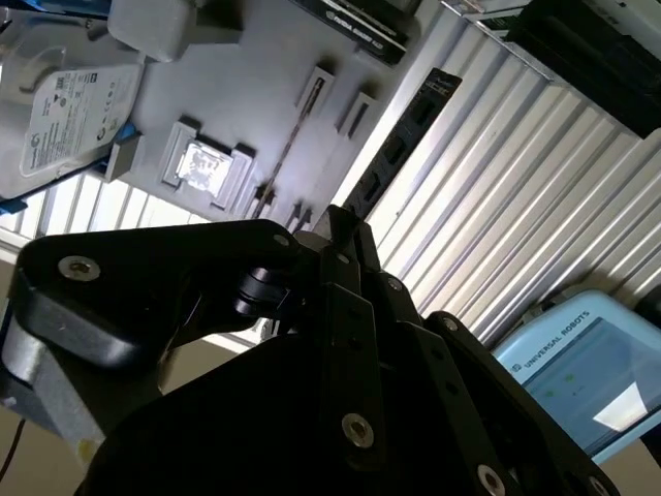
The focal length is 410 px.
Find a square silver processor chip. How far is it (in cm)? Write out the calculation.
Location: (205, 165)
Opposite edges: (182, 156), (225, 178)
Apparent size = sqrt((225 - 182)**2 + (178 - 156)**2) = 48 px
Physical size ~ 3.7 cm
Depth = focal length * physical size / apparent size = 410 * 3.7 / 48 = 31.6 cm
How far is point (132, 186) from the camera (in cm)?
34.0
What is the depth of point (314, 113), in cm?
31.3
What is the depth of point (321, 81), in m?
0.287
